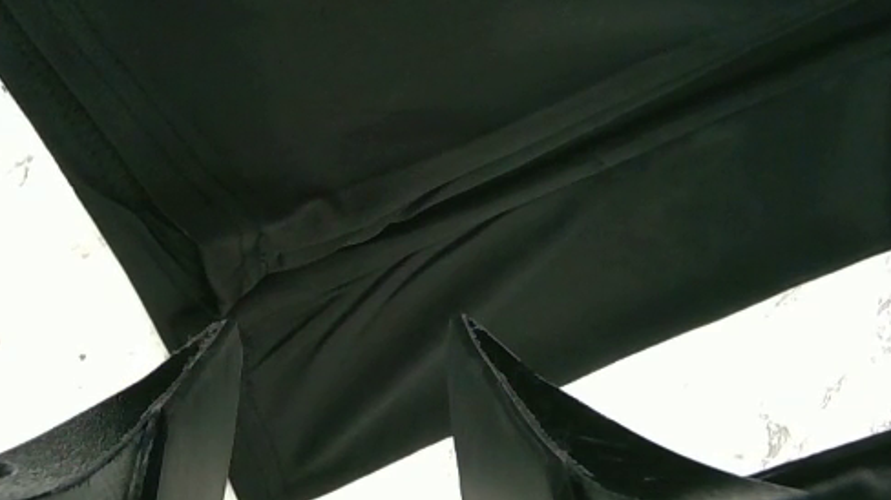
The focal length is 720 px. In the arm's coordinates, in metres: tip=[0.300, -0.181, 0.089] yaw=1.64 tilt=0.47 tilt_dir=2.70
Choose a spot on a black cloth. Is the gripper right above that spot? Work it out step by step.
Black cloth: pixel (554, 72)
Where the gripper would land: (282, 200)
Error right in the picture ≈ 0.085 m
Error up in the picture ≈ 0.033 m
Picture right, in the arm's axes = (cos(yaw), sin(yaw)) = (cos(1.64), sin(1.64)) = (-0.069, 0.998)
Picture up, in the arm's axes = (-sin(yaw), cos(yaw)) = (-0.998, -0.069)
Move = error right · picture right + error up · picture up = 0.085 · (-0.069, 0.998) + 0.033 · (-0.998, -0.069) = (-0.039, 0.083) m
Goal = tip + move = (0.300, -0.181) + (-0.039, 0.083) = (0.261, -0.098) m
Distance to move = √((-0.039)² + 0.083²) = 0.092 m
Lined up (within 0.02 m)? 0.092 ≥ 0.02, so no
